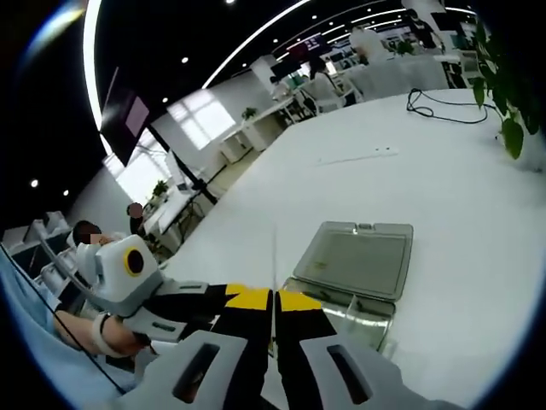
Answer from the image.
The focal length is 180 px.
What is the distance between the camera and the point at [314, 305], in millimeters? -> Somewhere near 85 mm.
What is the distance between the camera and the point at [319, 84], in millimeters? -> Somewhere near 1640 mm.
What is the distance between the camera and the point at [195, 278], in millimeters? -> Somewhere near 470 mm.
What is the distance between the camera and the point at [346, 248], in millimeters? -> Somewhere near 257 mm.
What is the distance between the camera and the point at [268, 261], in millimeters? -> Somewhere near 369 mm.
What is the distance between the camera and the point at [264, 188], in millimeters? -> Somewhere near 649 mm.
